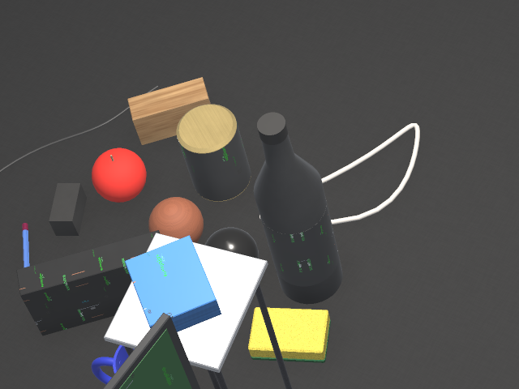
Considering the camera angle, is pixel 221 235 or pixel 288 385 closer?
pixel 288 385

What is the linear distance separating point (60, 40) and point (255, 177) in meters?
0.380

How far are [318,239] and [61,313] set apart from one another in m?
0.329

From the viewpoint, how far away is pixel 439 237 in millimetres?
1875

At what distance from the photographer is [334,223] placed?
1906mm

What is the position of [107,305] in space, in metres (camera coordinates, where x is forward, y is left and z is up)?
(1.866, 0.180, -0.132)

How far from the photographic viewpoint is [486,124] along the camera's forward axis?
195.9cm

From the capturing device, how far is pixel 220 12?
7.021 ft

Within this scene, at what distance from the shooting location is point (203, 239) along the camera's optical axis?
1.929 meters

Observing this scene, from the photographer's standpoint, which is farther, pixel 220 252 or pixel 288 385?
pixel 288 385

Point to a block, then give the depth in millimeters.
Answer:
(67,209), 1949 millimeters

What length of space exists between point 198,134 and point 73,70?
1.030 ft

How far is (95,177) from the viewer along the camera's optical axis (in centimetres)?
194.9

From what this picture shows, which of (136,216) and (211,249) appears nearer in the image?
(211,249)

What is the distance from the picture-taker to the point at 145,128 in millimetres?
2004

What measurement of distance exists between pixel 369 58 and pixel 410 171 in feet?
0.642

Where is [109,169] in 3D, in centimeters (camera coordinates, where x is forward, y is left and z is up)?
(193.7, 18.4, 3.0)

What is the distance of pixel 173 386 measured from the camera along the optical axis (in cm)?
142.4
